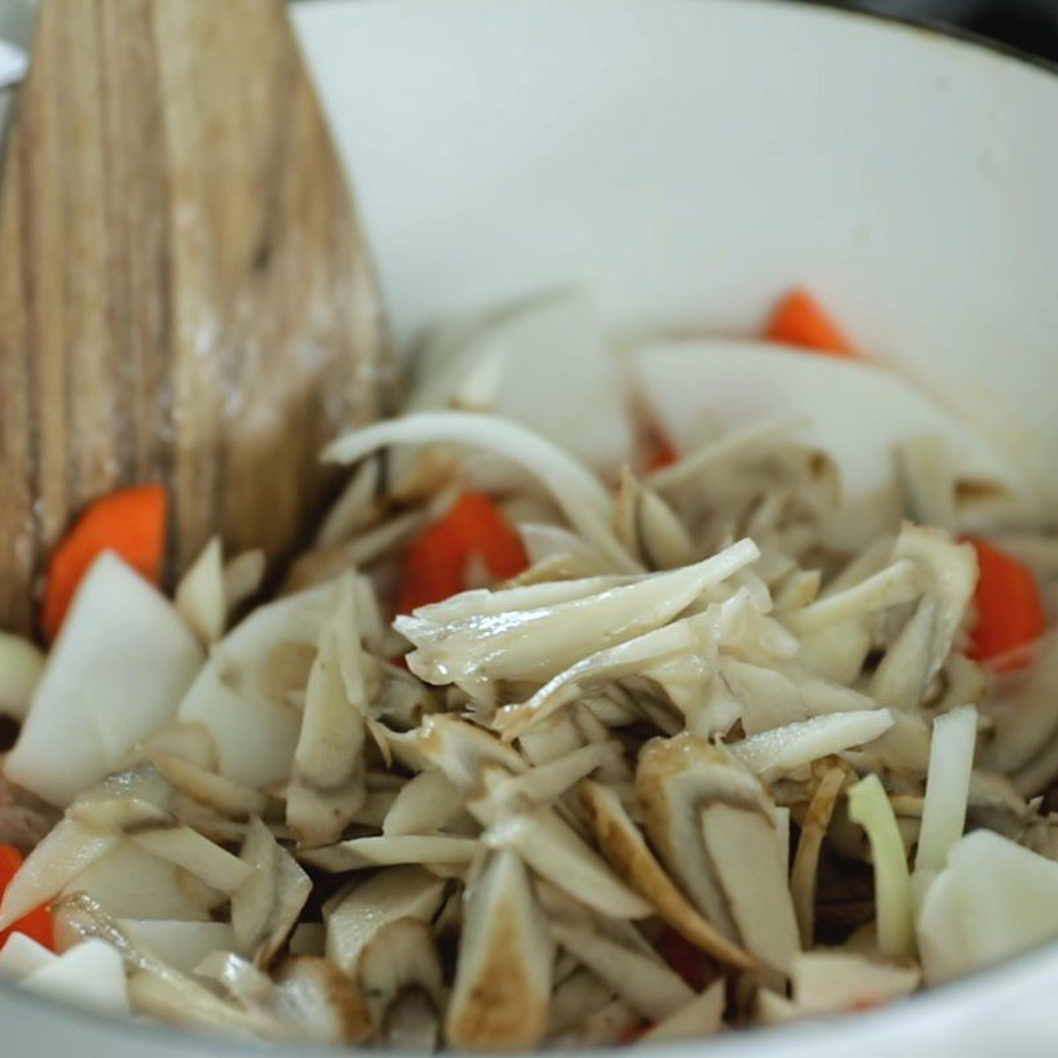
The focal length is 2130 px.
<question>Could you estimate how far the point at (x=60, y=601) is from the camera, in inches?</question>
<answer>13.1 inches</answer>
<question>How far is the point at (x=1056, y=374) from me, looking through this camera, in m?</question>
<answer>0.342 metres</answer>
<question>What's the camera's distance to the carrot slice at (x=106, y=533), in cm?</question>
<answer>33.6 centimetres</answer>
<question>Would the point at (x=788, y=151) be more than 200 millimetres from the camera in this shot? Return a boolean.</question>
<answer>true</answer>
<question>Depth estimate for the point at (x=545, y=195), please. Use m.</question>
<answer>0.362 metres</answer>
